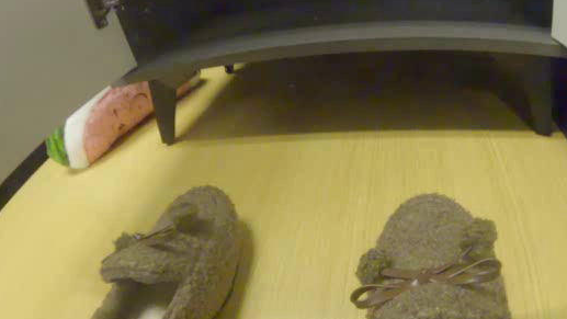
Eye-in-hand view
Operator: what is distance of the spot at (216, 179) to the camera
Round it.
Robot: 0.36 metres
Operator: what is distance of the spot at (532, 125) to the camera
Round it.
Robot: 0.33 metres
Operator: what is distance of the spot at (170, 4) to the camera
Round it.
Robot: 0.45 metres
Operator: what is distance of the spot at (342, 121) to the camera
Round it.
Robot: 0.40 metres
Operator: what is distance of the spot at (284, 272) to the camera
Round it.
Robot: 0.25 metres
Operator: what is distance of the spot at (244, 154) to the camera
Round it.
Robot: 0.39 metres
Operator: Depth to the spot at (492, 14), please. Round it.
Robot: 0.33 metres
